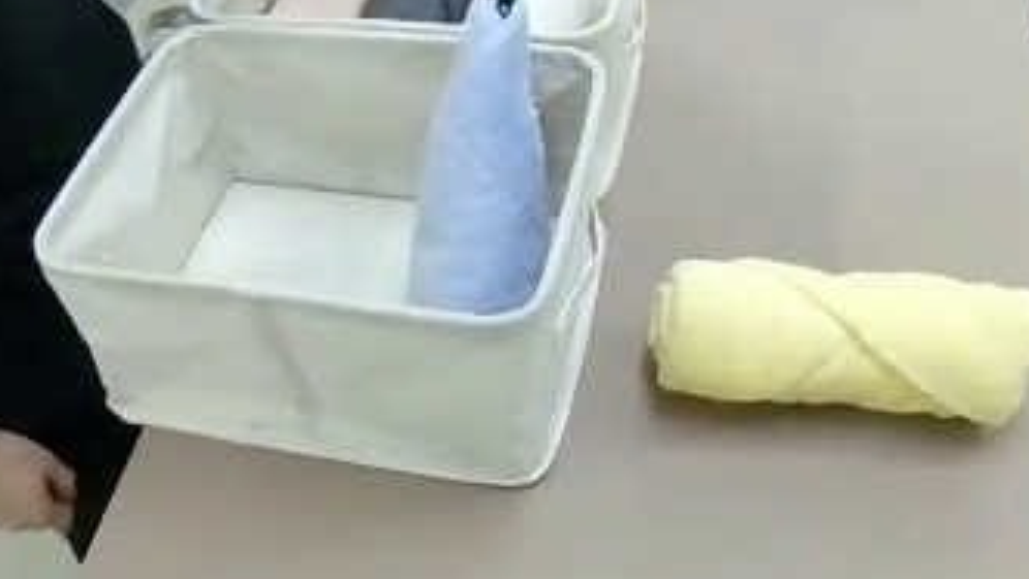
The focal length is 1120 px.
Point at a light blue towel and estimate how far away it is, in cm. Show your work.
Pixel: (481, 230)
Edge pixels: (428, 145), (542, 159)
Apparent size = √((542 - 428)² + (159 - 145)²) = 115 px
True size ≈ 6.2 cm
Distance from the camera = focal length × true size / apparent size = 1120 × 6.2 / 115 = 60.4 cm
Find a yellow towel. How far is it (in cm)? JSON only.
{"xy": [745, 329], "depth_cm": 59.6}
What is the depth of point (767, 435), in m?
0.63
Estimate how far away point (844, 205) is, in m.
0.73
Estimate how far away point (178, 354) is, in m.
0.60
